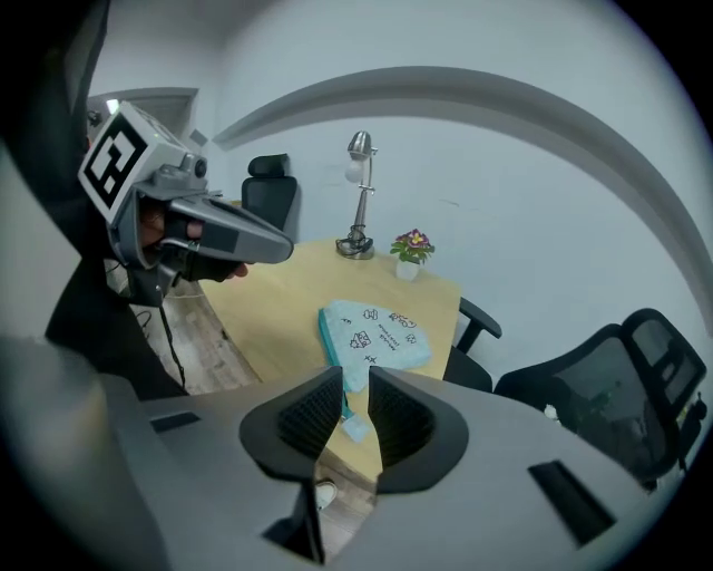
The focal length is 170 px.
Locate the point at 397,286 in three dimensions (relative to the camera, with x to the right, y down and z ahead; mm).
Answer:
(125, 8, 487)

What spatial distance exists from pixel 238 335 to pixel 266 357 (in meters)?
0.07

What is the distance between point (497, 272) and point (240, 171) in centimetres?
213.0

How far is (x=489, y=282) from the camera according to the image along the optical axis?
0.64 meters

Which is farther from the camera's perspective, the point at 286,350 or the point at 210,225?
the point at 286,350

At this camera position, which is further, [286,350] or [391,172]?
[391,172]

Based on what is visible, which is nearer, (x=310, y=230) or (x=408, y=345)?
(x=408, y=345)

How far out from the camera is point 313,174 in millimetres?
900

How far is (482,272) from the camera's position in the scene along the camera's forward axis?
64.8cm

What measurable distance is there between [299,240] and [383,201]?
69.7cm

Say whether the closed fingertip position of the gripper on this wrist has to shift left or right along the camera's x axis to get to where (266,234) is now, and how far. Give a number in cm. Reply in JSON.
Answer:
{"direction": "left", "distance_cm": 6.5}

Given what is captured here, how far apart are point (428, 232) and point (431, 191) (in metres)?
0.18

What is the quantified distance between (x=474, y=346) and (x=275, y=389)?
3.434ft

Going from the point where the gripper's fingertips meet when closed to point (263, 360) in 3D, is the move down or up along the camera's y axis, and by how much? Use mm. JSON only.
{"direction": "down", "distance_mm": 67}

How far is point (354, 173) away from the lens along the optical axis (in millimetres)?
378

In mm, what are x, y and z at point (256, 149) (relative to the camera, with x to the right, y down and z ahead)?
(-806, -1095, 1046)

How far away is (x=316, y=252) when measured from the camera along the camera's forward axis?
0.61 m

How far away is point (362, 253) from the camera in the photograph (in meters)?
0.60

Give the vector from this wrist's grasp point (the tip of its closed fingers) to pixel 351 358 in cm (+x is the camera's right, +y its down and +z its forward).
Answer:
(0.2, 5.2, 11.7)

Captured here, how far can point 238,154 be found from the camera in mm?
1183

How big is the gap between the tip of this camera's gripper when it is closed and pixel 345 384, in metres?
0.13

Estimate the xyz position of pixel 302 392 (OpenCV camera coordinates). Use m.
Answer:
(-0.024, 0.049, 0.066)

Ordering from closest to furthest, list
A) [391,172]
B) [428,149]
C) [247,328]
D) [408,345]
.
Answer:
[408,345] < [247,328] < [428,149] < [391,172]

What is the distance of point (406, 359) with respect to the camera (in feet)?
0.72

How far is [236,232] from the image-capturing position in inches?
4.27

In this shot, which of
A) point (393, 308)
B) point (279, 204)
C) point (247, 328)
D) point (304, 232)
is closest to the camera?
point (247, 328)

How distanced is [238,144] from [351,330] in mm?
1978
